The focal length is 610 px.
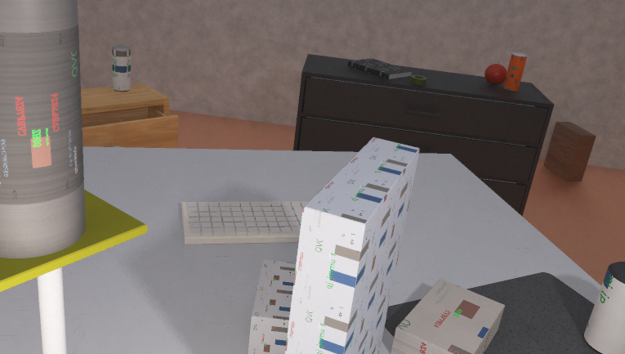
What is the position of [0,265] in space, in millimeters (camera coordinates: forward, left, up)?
(394, 203, -57)

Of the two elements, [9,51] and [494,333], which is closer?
[9,51]

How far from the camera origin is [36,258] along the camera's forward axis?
40.5 centimetres

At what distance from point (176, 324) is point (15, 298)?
0.726 feet

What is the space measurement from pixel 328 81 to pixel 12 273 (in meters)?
1.76

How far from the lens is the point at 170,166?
1.26m

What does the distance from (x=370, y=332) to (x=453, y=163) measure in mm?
876

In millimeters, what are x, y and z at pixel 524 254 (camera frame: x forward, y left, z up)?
(1088, -379, -139)

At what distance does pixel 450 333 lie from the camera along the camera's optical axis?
778 mm

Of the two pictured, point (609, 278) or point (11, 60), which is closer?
point (11, 60)

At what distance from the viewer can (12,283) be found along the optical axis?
0.39 metres

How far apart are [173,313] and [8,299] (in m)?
0.22

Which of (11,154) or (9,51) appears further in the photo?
(11,154)

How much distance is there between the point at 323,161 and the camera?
1382 mm

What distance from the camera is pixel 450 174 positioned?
4.591 ft

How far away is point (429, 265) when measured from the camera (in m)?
1.01

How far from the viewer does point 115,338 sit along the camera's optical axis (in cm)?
76.3
